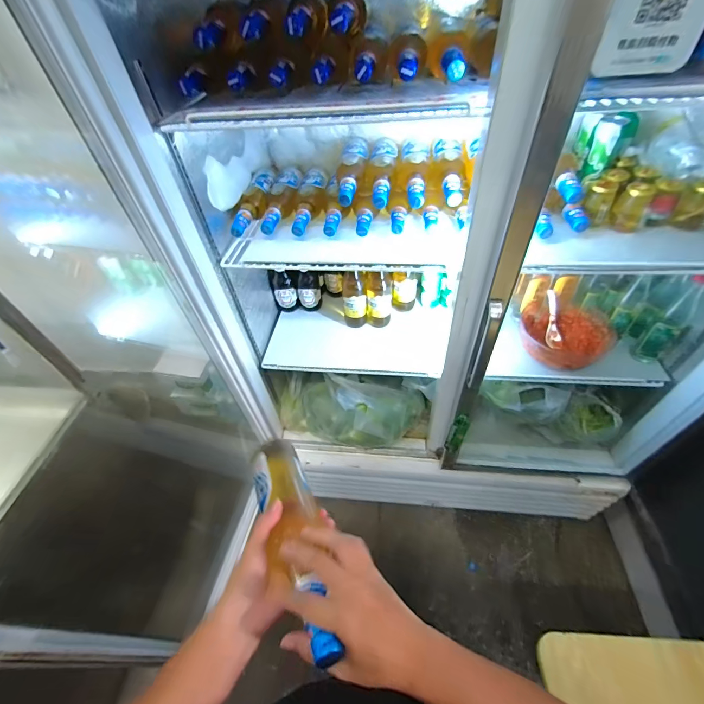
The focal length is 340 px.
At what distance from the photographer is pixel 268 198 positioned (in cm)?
82.9

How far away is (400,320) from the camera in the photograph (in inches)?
42.71

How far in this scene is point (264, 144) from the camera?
87.7cm

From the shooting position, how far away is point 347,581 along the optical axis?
1.091 feet

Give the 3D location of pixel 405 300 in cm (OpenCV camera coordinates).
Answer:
(16.6, -15.7, 105.4)

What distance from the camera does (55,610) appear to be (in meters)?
1.17

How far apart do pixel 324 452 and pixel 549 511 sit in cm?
83.0

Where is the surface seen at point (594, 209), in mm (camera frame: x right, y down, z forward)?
(490, -288, 695)

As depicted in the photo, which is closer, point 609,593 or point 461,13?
point 461,13

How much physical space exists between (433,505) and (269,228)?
116.5 centimetres

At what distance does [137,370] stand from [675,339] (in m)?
1.95

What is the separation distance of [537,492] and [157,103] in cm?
144.2

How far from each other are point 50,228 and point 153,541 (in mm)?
1223

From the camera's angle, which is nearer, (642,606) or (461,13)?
(461,13)

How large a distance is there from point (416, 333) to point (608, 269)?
0.51m

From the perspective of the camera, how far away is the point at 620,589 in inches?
45.61

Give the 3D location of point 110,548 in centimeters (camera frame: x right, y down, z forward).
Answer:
(-94.4, 76.8, 134.5)

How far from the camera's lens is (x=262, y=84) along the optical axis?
2.123 feet

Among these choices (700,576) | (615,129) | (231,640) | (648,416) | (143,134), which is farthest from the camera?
(700,576)

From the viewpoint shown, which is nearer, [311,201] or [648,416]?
[311,201]

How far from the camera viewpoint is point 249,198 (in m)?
0.84

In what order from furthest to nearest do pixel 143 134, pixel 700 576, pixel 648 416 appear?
pixel 700 576, pixel 648 416, pixel 143 134

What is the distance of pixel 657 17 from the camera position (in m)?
0.33
